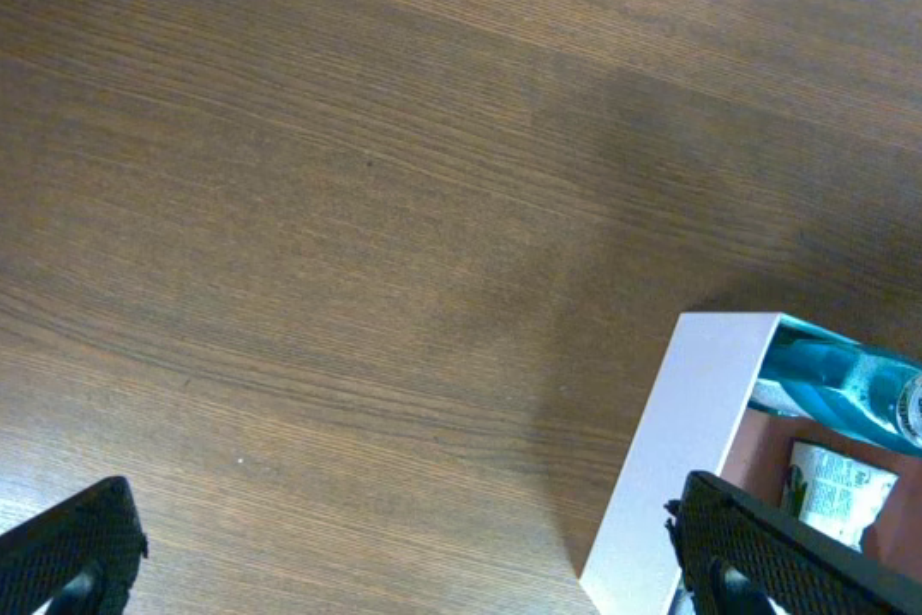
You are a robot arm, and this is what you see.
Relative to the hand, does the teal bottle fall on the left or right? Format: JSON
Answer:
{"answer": "right"}
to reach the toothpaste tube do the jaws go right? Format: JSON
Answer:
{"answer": true}
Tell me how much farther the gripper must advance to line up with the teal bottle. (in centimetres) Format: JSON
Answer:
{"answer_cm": 12.6}
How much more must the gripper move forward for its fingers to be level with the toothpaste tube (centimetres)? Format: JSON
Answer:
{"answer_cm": 18.1}
